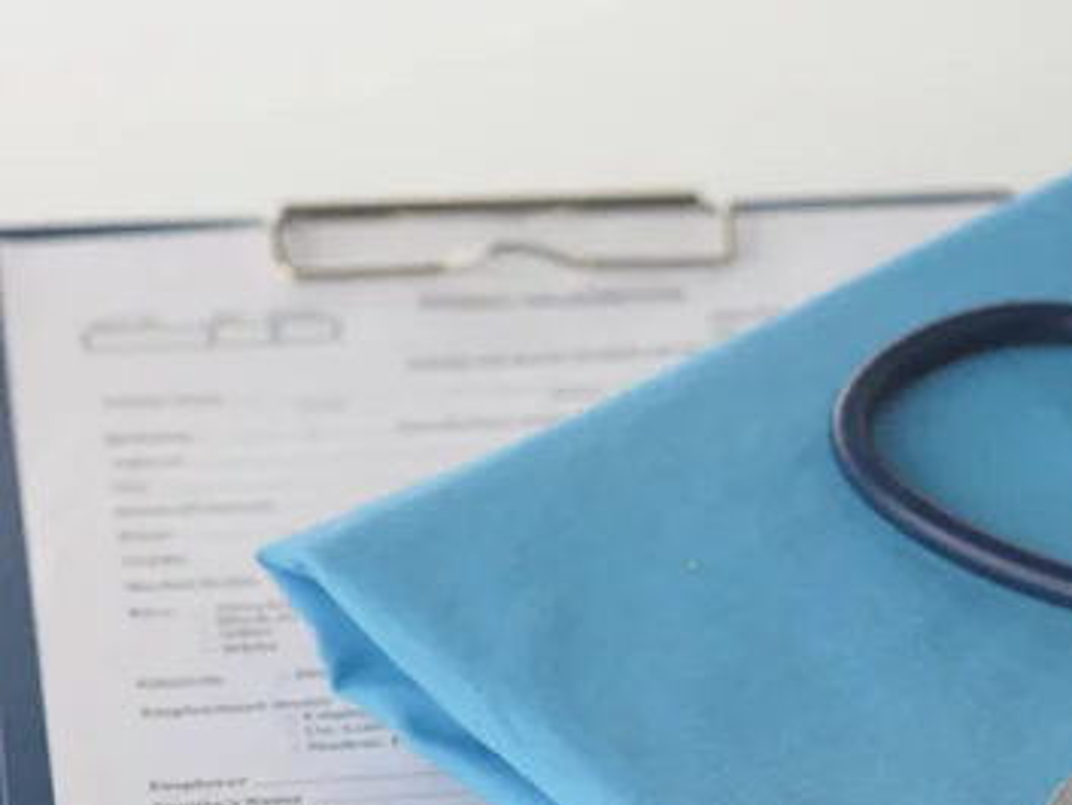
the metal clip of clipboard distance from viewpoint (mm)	895
